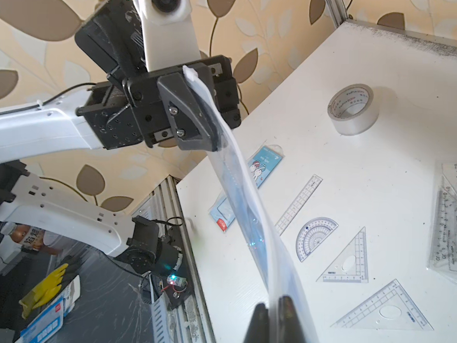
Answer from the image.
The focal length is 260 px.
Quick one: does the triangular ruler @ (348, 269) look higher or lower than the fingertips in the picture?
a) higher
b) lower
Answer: a
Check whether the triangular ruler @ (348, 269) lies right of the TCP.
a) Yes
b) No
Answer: a
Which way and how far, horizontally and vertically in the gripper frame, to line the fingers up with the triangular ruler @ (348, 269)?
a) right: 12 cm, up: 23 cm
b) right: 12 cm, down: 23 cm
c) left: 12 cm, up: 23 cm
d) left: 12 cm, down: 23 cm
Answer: b
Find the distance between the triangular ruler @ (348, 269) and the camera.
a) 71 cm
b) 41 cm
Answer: b
